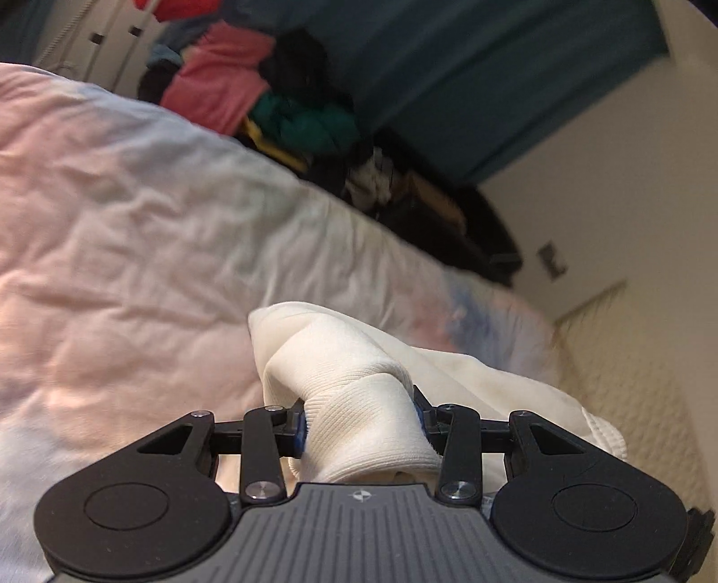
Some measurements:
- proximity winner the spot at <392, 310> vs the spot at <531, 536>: The spot at <531, 536>
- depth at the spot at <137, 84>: 76.1 cm
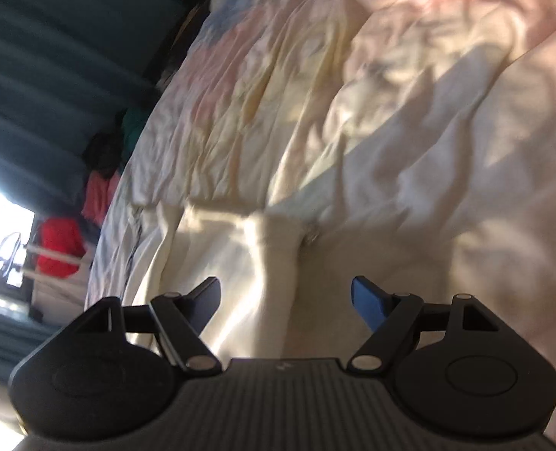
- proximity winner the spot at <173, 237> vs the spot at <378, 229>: The spot at <378, 229>
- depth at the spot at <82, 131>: 126.8 cm
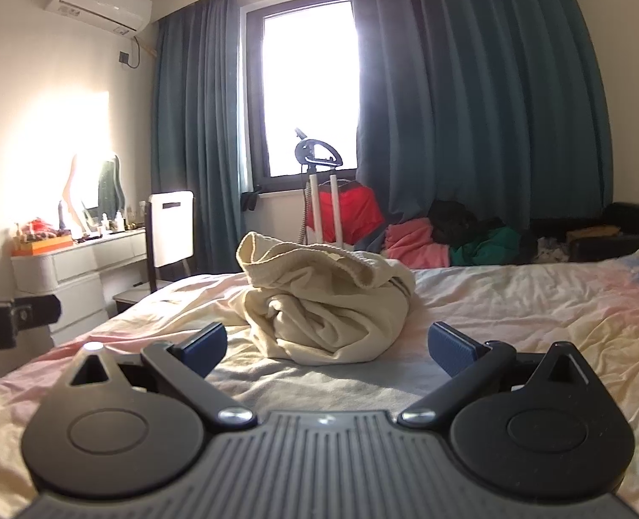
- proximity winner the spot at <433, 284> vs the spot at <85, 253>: The spot at <433, 284>
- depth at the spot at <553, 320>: 44.4 cm
